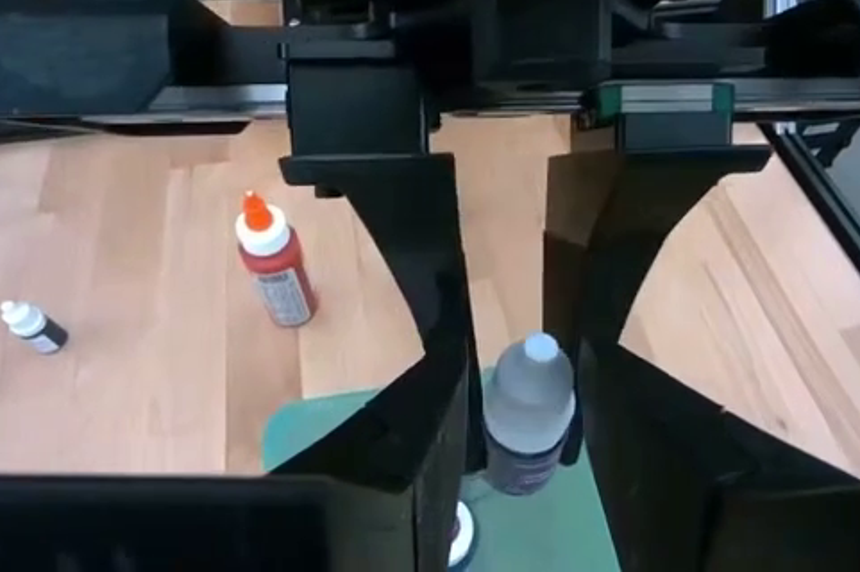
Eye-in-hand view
With the camera turned upside down around its lens axis, which side of the orange bottle at (267, 242) would the white-capped bottle at (530, 395) be on, left or right?
left
Printing this photo line by line beginning at the top, would the orange bottle at (267, 242) start printing later than the white-capped bottle at (530, 395)?
no
If a waterline drawn on the image rose steadily from its bottom edge, which of the white-capped bottle at (530, 395) or the orange bottle at (267, 242) would it reach last?
the orange bottle
Suppose the image is cut in two down the middle and only the left piece is saved. Is the orange bottle at (267, 242) in the saved piece?
yes
Moving straight at a fixed speed, which of the white-capped bottle at (530, 395) or the orange bottle at (267, 242) would take the camera fewer seconds to touch?
the white-capped bottle
